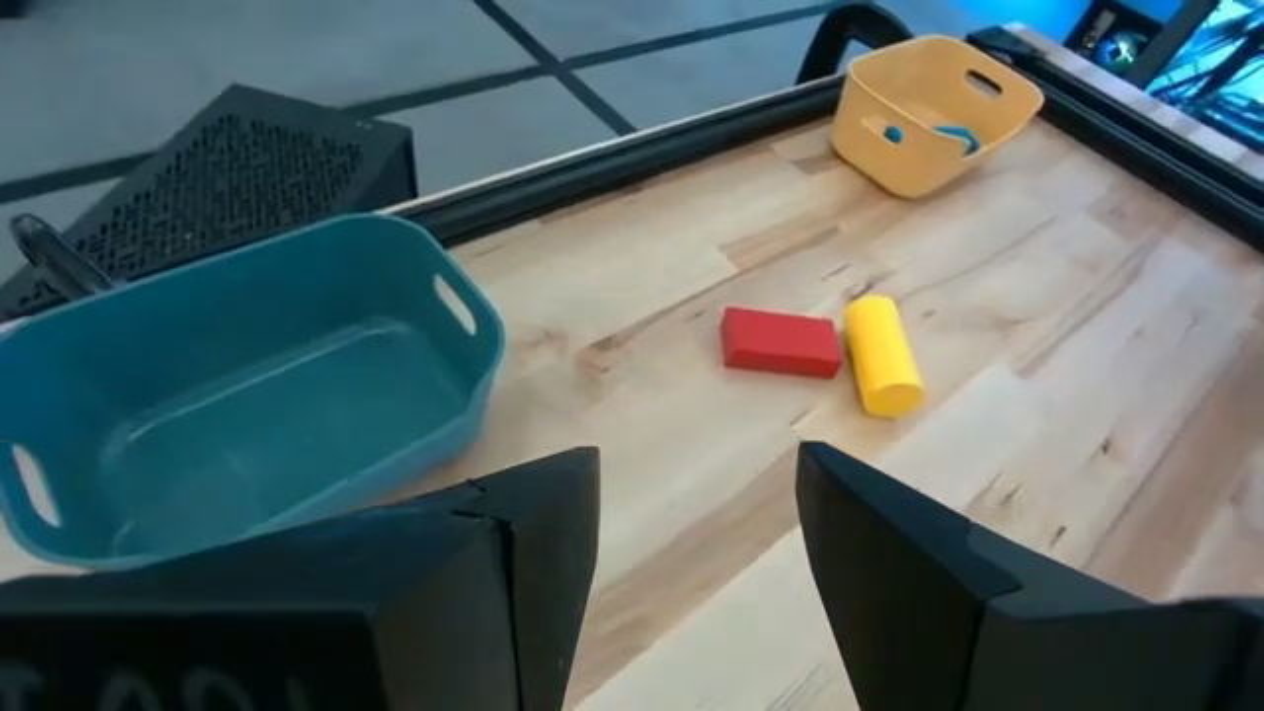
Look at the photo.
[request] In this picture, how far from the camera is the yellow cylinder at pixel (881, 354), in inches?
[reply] Close to 12.8 in.
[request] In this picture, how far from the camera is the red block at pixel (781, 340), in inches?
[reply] Close to 13.2 in.
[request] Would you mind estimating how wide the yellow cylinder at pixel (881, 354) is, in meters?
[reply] It measures about 0.030 m.
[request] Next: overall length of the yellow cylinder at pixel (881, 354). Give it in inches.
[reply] Roughly 2.7 in at its longest.
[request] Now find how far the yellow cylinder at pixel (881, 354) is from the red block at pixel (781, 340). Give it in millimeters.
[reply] Around 51 mm, point to point.
